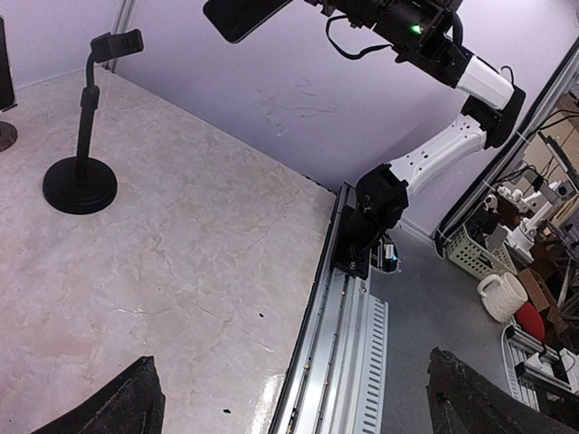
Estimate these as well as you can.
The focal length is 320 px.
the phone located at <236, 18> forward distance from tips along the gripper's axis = 32 cm
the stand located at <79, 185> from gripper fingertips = 41 cm
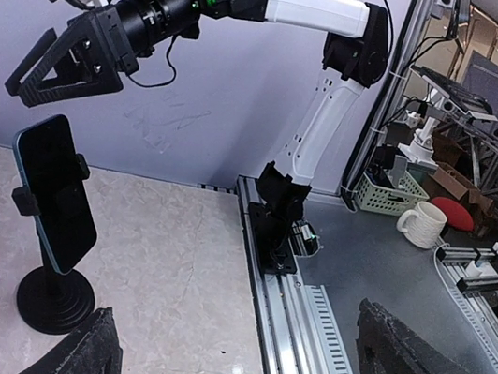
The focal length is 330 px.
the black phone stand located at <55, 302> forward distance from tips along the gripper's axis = 19 cm
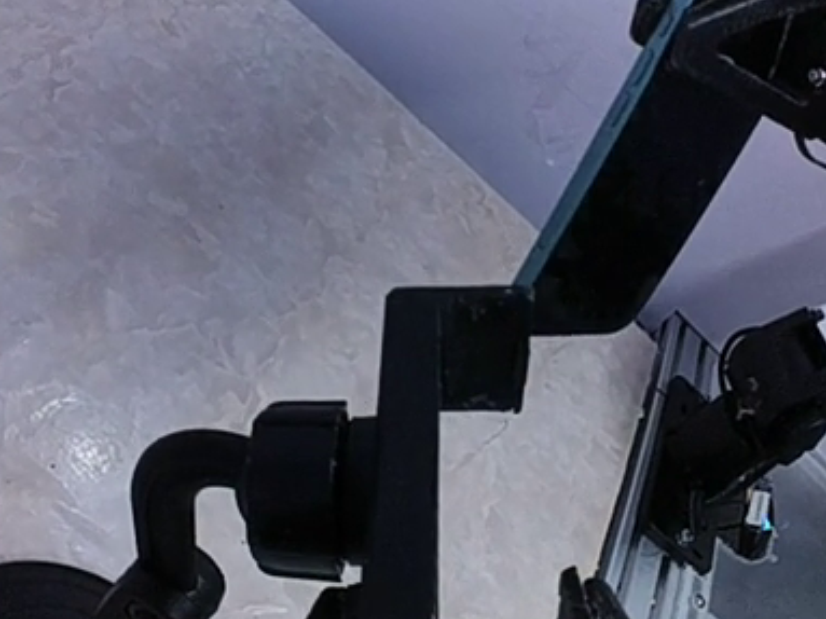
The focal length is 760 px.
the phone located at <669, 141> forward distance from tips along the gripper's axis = 16 cm
